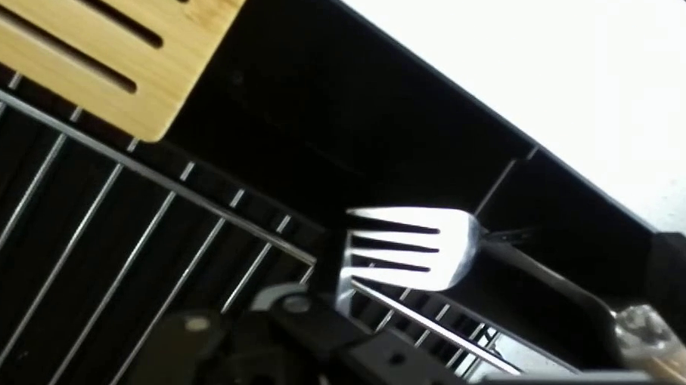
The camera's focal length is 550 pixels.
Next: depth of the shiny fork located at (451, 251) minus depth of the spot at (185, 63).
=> 2.6 cm
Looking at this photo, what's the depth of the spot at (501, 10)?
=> 34.0 cm
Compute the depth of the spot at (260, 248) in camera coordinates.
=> 27.9 cm
